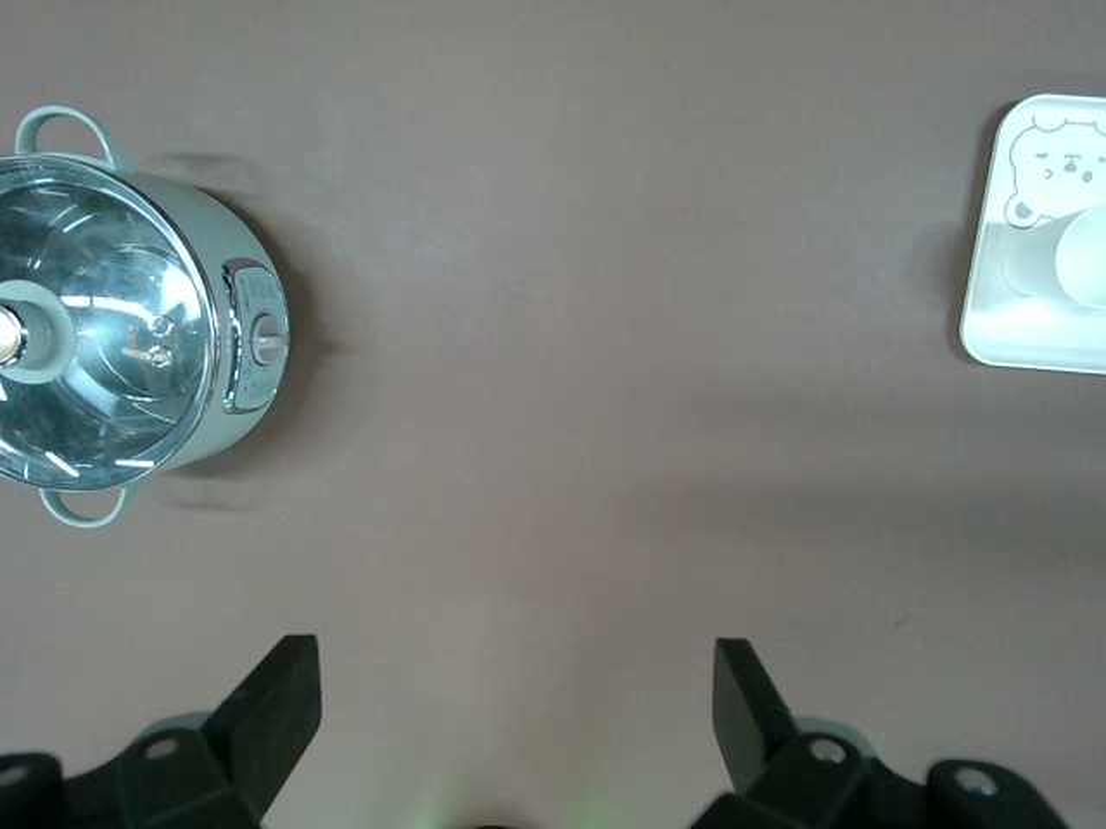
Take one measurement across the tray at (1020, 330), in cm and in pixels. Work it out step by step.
True size ≈ 22.3 cm
Opposite edges: (1032, 97), (1032, 368)
Size in pixels = 368 - 97 = 271 px
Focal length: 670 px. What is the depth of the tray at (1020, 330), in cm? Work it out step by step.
Distance = focal length * true size / size in pixels = 670 * 22.3 / 271 = 55.1 cm
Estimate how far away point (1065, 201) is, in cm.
56.0
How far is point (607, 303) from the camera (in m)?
0.594
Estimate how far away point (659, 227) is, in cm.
58.1
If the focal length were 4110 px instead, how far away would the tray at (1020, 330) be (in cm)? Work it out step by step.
Distance = focal length * true size / size in pixels = 4110 * 22.3 / 271 = 338.2 cm
